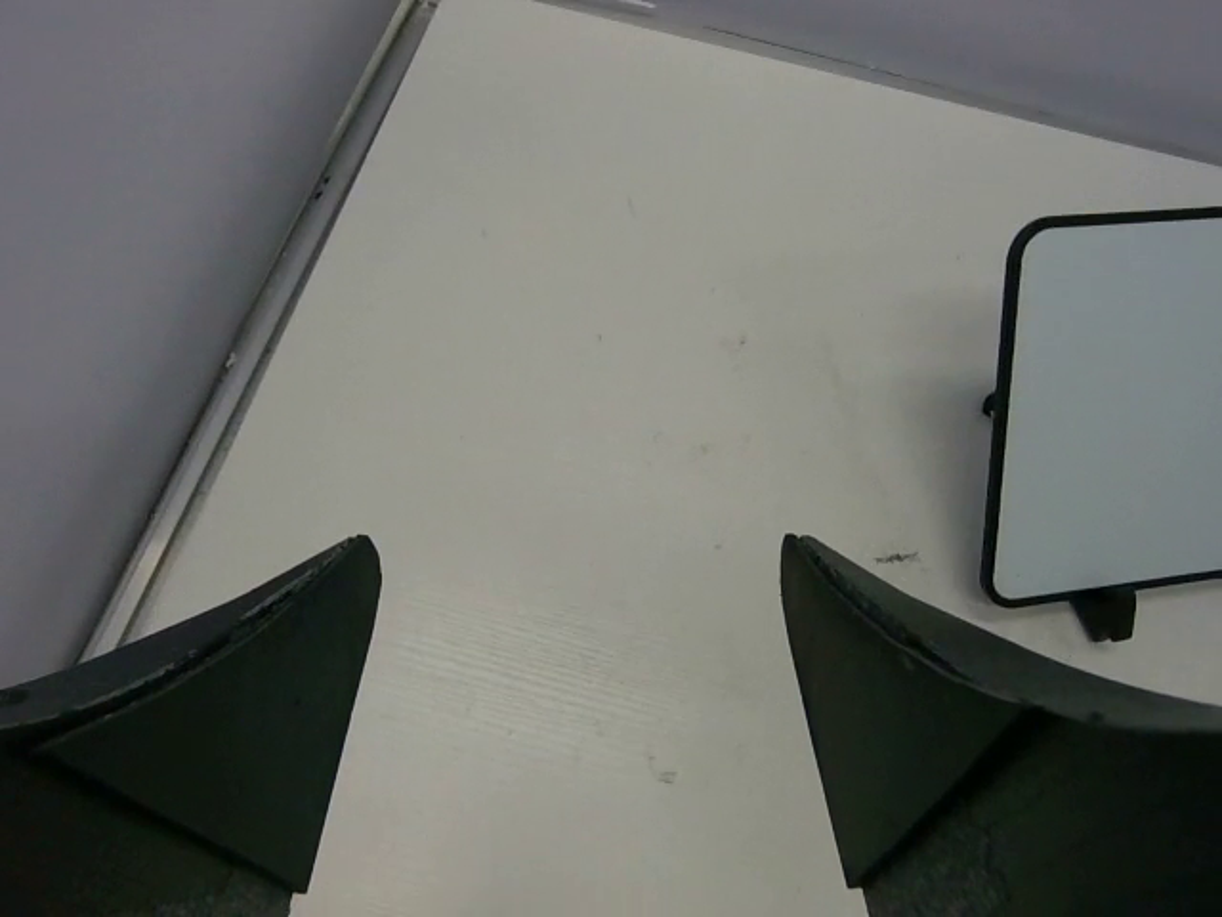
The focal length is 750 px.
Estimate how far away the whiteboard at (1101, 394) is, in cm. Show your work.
Physical span: about 20.7 cm
Endpoints: (1101, 216), (1101, 587)
Apparent span = 587 - 216 = 371 px
Depth = focal length * physical span / apparent span = 750 * 20.7 / 371 = 41.8 cm
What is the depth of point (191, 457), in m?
0.444
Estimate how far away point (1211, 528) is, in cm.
42.7
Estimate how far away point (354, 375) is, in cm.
46.7
